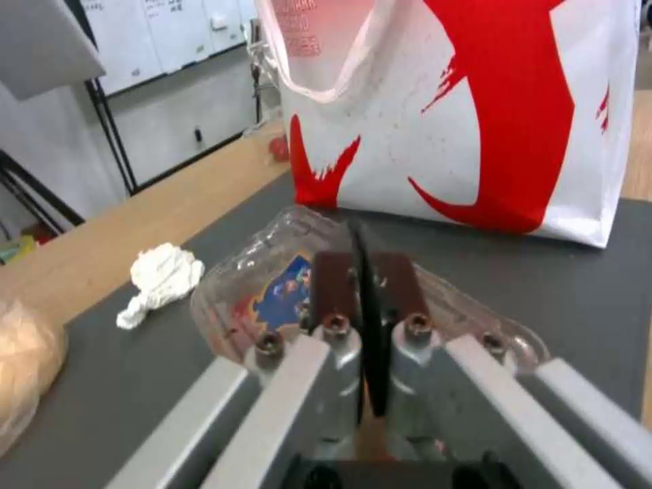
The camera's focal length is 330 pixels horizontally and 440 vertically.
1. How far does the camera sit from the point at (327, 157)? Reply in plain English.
The point at (327, 157) is at a depth of 30.8 cm.
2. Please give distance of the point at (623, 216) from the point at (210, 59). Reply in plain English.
A string stretched from the point at (623, 216) to the point at (210, 59) would measure 310.0 cm.
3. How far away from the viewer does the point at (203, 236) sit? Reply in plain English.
The point at (203, 236) appears at a camera distance of 39.1 cm.
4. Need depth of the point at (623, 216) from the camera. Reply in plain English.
The camera's distance to the point at (623, 216) comes out to 25.1 cm.
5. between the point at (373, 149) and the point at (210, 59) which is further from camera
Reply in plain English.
Of the point at (373, 149) and the point at (210, 59), the one sitting further away is the point at (210, 59).
